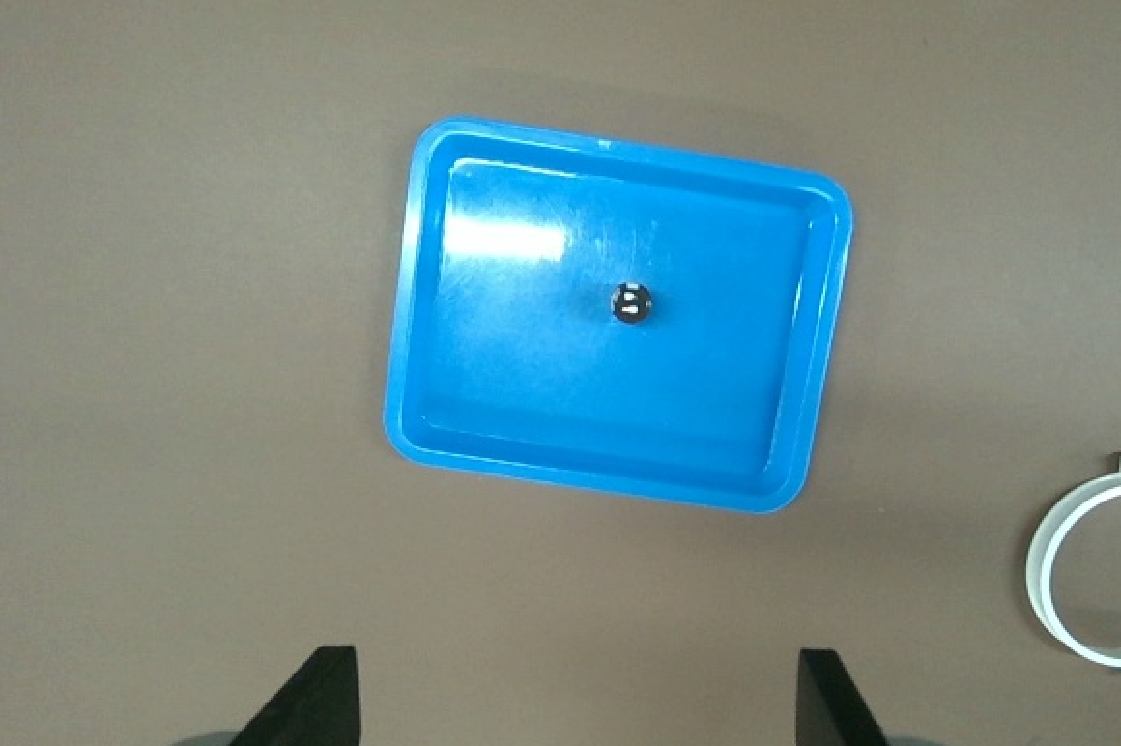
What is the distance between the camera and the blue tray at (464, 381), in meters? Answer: Around 0.604 m.
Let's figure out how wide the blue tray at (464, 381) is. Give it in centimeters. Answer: Around 33.6 cm, I'd say.
